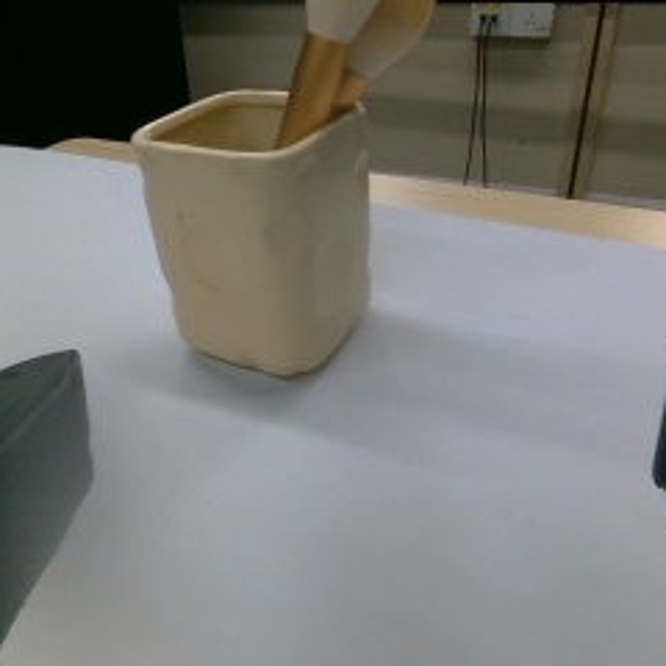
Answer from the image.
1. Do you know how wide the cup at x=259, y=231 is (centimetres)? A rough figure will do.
9 cm
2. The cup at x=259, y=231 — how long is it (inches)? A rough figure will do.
5 in
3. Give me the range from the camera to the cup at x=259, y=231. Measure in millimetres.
232 mm
